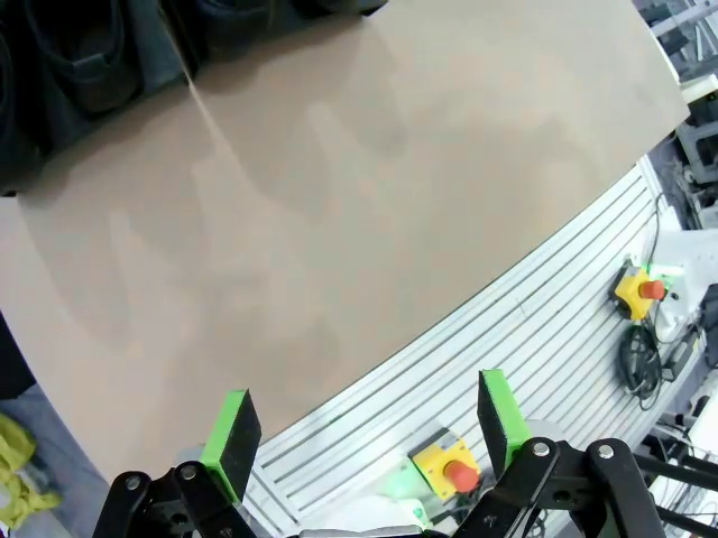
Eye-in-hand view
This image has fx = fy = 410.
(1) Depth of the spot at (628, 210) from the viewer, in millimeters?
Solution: Somewhere near 729 mm.
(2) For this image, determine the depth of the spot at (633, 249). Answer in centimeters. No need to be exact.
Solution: 73 cm from the camera.
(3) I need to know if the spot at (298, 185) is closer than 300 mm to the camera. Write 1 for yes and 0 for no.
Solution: 0
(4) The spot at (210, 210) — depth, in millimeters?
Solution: Looks like 378 mm.
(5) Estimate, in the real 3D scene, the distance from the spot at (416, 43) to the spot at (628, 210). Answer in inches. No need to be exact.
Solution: Straight line: 23 in.
